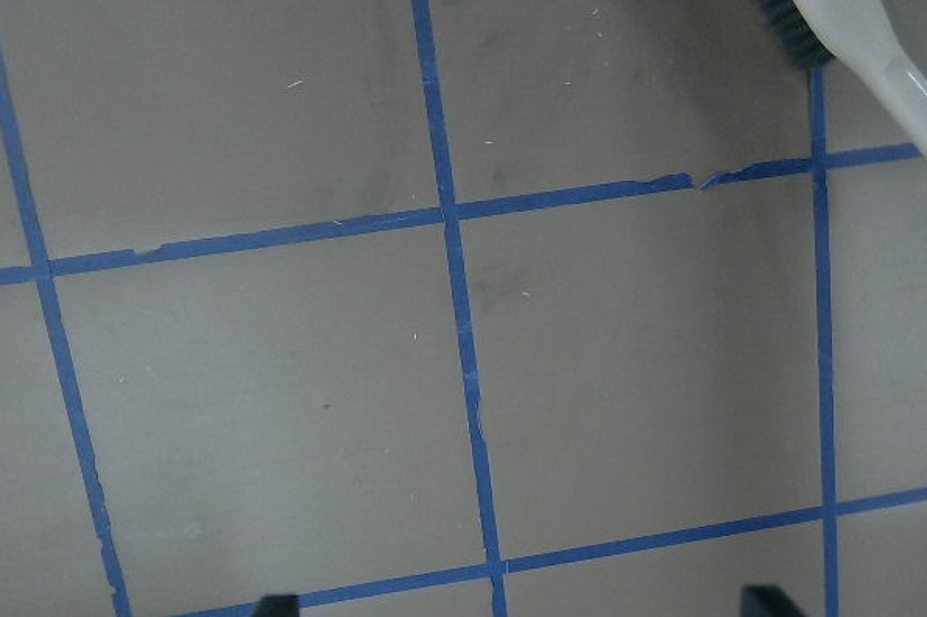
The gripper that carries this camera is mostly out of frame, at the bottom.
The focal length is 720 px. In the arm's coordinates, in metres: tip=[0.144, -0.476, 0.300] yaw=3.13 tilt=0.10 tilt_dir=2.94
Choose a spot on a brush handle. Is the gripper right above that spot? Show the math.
Brush handle: pixel (905, 94)
Where the gripper would land: (437, 380)
Error right in the picture ≈ 0.256 m
Error up in the picture ≈ 0.159 m
Picture right, in the arm's axes = (cos(yaw), sin(yaw)) = (cos(3.13), sin(3.13)) = (-1.000, 0.012)
Picture up, in the arm's axes = (-sin(yaw), cos(yaw)) = (-0.012, -1.000)
Move = error right * picture right + error up * picture up = 0.256 * (-1.000, 0.012) + 0.159 * (-0.012, -1.000) = (-0.258, -0.156) m
Target = tip + move = (0.144, -0.476) + (-0.258, -0.156) = (-0.114, -0.632) m
Length of the move = sqrt((-0.258)^2 + (-0.156)^2) = 0.301 m
Lined up (within 0.02 m)? 0.301 >= 0.02, so no
